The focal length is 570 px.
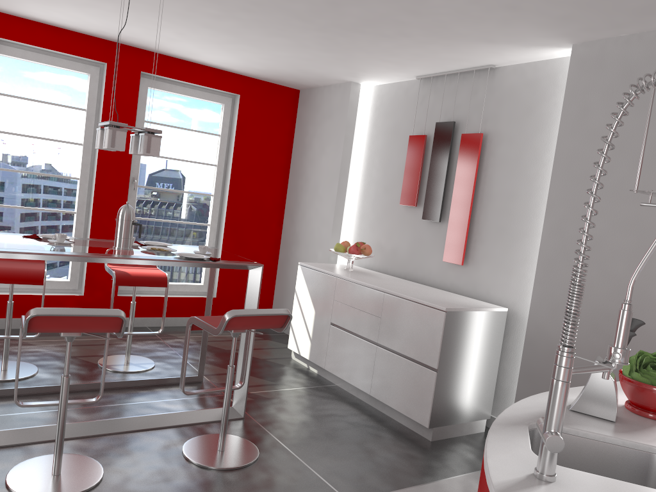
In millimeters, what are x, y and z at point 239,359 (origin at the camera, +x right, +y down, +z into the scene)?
(-570, 731, 3652)

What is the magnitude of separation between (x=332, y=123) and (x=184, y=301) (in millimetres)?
2328

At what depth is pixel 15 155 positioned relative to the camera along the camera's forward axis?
486 cm

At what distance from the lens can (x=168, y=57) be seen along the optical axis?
17.5ft

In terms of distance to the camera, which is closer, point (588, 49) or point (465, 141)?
point (588, 49)

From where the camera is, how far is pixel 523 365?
3.63m

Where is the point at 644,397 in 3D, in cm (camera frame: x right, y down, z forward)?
(103, 49, 185)

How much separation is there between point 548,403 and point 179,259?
242 centimetres

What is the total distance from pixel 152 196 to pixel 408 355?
10.1 ft

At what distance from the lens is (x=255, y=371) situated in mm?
4629

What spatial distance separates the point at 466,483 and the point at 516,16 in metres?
2.61

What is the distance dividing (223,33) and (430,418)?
315 cm

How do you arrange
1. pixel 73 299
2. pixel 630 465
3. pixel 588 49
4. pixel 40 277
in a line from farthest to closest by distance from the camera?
pixel 73 299, pixel 40 277, pixel 588 49, pixel 630 465

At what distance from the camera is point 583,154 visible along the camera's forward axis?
338 cm

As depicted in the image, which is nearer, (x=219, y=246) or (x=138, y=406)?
(x=138, y=406)

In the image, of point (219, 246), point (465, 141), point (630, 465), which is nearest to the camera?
point (630, 465)

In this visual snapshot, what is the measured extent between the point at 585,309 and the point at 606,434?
180 cm

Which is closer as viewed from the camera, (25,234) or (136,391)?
(25,234)

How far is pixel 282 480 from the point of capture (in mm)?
2909

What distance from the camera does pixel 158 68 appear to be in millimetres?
5296

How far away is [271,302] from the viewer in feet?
20.7

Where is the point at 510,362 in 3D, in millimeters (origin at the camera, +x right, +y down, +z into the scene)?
(1272, 816, 3964)

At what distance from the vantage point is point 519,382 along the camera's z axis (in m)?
3.64
